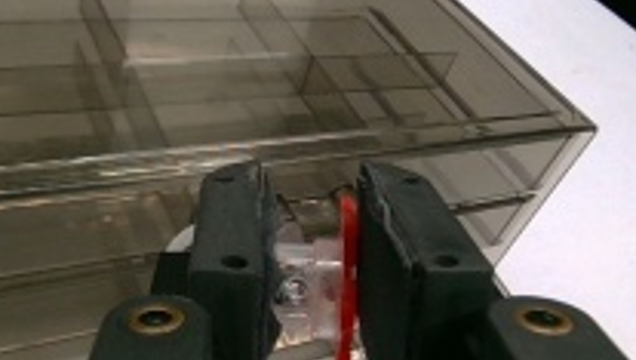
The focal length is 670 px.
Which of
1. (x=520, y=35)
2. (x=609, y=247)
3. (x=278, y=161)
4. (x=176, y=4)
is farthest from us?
(x=520, y=35)

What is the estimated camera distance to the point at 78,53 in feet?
0.862

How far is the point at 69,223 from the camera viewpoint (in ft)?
0.536

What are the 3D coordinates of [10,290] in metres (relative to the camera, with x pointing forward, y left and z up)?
(0.170, 0.082, -0.029)

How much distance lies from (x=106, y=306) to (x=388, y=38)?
193mm

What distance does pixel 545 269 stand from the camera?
13.64 inches

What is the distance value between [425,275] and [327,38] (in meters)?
0.259

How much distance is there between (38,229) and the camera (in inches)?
6.31

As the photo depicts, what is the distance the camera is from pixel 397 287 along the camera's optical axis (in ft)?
0.281

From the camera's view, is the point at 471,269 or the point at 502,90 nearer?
the point at 471,269

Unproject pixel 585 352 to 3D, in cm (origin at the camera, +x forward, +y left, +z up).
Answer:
(6.9, -2.7, -1.8)

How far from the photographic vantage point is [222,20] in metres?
0.292

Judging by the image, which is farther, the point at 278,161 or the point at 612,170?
the point at 612,170

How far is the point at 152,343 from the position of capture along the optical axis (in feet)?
0.221

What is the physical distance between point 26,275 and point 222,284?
0.113 m

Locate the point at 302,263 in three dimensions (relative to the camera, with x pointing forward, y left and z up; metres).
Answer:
(0.101, 0.003, -0.013)

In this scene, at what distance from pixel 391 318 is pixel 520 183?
182 millimetres

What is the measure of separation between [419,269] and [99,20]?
0.215m

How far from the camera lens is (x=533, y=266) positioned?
34.4 centimetres

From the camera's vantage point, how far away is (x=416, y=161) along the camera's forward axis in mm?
215

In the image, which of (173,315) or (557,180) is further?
(557,180)

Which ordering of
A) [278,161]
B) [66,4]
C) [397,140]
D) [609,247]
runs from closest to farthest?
[278,161], [397,140], [66,4], [609,247]
